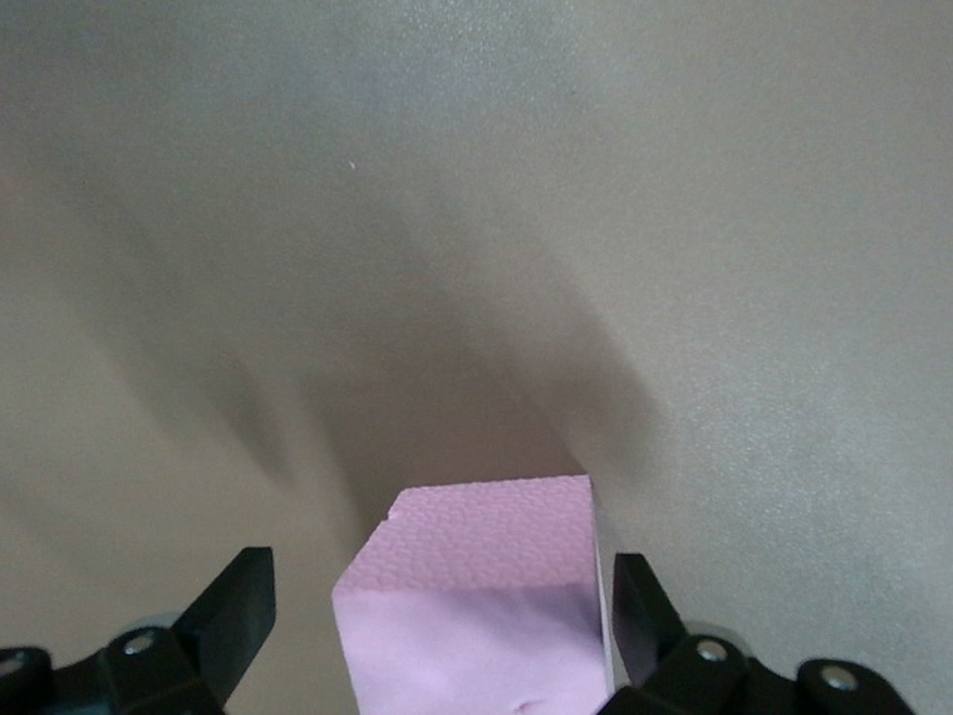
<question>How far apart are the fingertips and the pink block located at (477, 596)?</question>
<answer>4.2 centimeters</answer>
